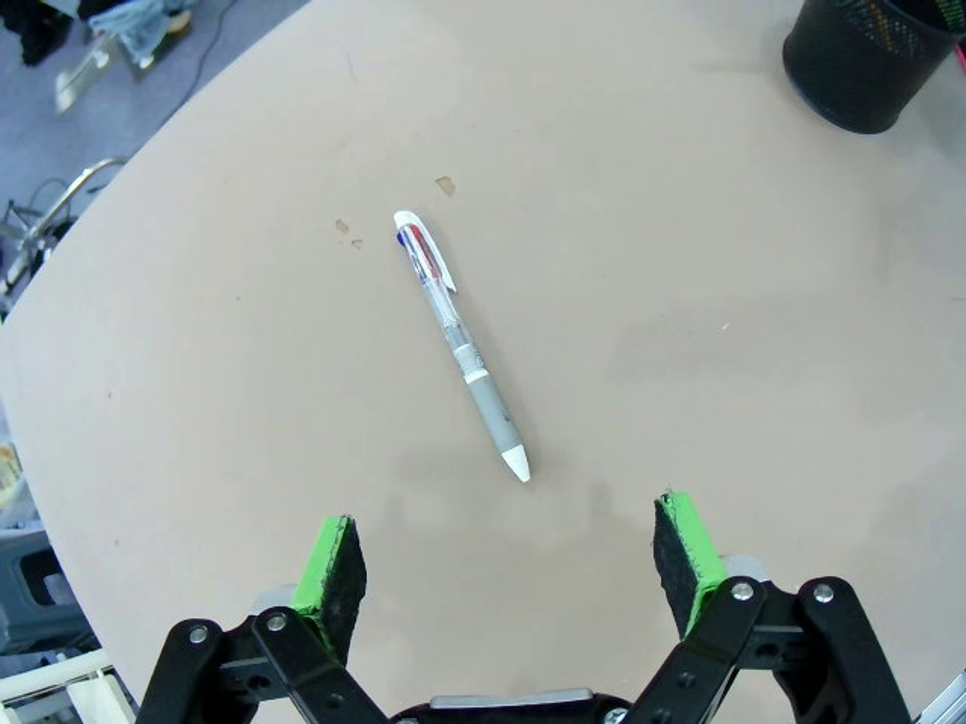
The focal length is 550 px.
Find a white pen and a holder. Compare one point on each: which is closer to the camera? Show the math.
White pen: at (461, 344), depth ≈ 24.8 cm
Holder: at (876, 62), depth ≈ 17.2 cm
Depths: 17.2 < 24.8
Closer to the camera: holder
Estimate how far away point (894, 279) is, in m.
0.221
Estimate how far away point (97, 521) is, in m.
0.287
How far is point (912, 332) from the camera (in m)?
0.217
